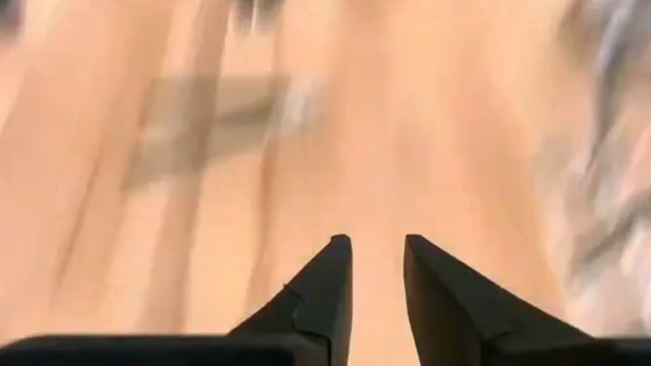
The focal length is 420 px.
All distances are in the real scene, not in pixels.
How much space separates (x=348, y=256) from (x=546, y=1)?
0.465 m

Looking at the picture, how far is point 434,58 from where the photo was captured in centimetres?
36.9

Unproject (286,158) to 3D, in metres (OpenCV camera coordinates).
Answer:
(-0.028, -0.018, 0.298)

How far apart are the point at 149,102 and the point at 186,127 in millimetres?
38

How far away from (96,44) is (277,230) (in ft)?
0.727

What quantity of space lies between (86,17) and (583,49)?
1.472 feet

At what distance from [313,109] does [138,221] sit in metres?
0.150

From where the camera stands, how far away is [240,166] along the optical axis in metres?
0.290

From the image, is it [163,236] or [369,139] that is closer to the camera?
[163,236]

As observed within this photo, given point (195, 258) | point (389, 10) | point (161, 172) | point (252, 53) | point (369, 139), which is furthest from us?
point (389, 10)

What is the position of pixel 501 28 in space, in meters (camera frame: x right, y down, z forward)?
(0.174, -0.153, 0.402)

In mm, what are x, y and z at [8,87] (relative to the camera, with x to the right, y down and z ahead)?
(-232, -70, 304)

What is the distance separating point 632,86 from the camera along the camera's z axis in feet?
1.229

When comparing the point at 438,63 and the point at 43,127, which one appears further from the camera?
the point at 438,63

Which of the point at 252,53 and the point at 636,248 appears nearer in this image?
the point at 636,248

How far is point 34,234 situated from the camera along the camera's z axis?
0.251 m

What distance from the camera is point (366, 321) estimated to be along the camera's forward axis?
24.0 centimetres

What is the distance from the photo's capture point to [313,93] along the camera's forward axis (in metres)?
0.333

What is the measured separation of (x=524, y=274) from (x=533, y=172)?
0.089 metres

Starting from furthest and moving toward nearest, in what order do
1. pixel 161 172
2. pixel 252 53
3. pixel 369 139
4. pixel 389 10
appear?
1. pixel 389 10
2. pixel 252 53
3. pixel 369 139
4. pixel 161 172

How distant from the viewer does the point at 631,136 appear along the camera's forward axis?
1.133 ft

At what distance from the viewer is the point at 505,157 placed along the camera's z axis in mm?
320

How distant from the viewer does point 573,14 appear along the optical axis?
0.423 m
